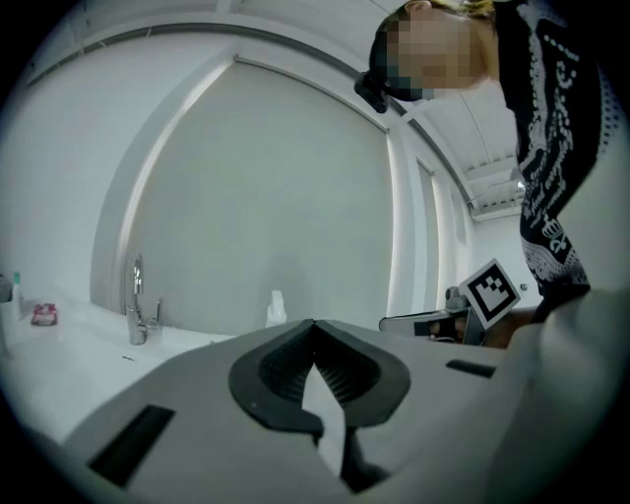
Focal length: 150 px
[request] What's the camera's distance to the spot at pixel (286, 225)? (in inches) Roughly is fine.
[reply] 28in
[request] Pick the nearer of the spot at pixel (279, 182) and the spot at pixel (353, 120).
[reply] The spot at pixel (279, 182)
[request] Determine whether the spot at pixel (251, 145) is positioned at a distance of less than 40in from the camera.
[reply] Yep
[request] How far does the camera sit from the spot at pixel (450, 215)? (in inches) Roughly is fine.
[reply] 60in
